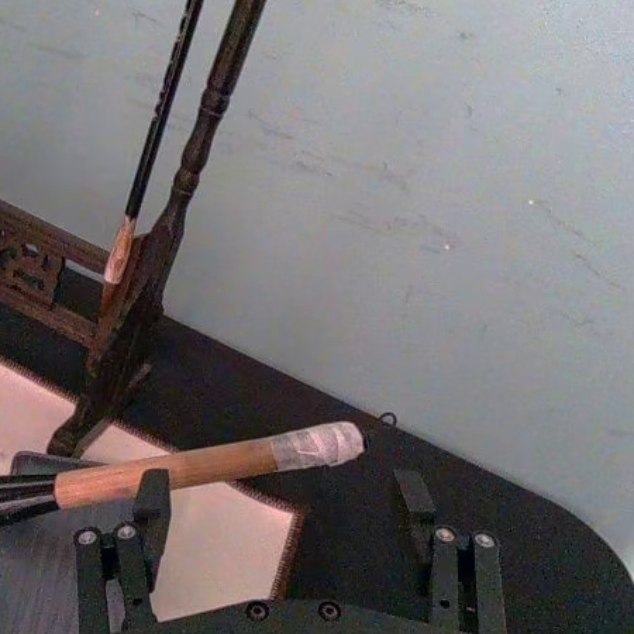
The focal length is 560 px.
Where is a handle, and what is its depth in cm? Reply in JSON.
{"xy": [333, 444], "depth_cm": 20.7}
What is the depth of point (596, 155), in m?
0.362
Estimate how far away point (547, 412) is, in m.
0.433
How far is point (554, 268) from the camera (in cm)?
39.5
